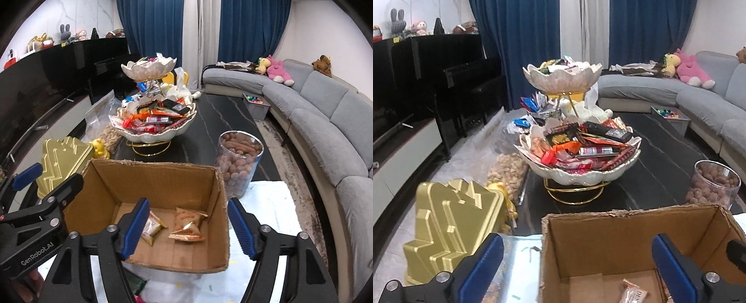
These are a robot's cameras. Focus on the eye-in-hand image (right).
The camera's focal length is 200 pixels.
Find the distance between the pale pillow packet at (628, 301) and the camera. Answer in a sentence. Its depth is about 20.8 centimetres.
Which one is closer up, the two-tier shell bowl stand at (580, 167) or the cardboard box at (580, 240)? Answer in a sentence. The nearer one is the cardboard box.
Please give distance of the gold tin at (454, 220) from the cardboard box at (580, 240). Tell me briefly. Around 16.2 centimetres, point to point.
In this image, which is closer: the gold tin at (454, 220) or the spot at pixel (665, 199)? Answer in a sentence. The nearer one is the gold tin at (454, 220).
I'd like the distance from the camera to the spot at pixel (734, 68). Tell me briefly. 137.3 centimetres or so.
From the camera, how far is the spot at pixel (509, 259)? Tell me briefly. Roughly 32.2 centimetres from the viewpoint.
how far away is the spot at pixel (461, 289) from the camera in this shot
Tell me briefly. About 6.3 centimetres from the camera.
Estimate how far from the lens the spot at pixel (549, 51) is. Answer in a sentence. The spot at pixel (549, 51) sits about 221.3 centimetres away.
